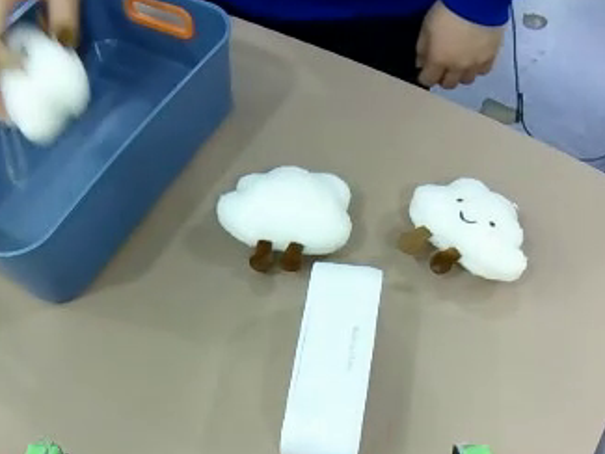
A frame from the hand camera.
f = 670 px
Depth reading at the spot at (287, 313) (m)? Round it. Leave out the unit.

0.50

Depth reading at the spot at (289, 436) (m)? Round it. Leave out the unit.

0.39

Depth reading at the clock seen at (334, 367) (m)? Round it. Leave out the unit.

0.41

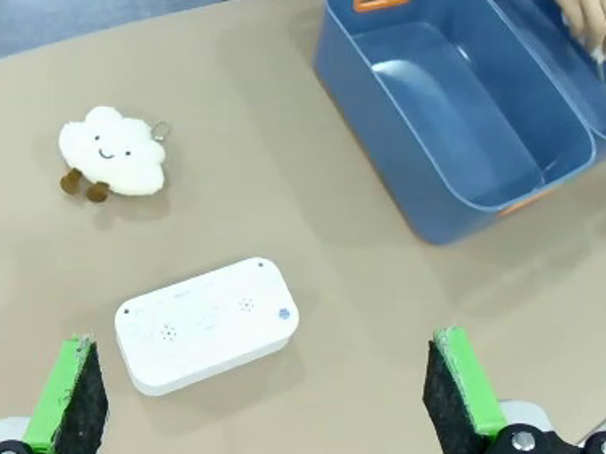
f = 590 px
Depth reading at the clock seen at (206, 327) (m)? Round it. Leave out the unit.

0.43

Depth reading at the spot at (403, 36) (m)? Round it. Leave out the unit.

0.66

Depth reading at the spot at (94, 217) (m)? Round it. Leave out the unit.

0.50

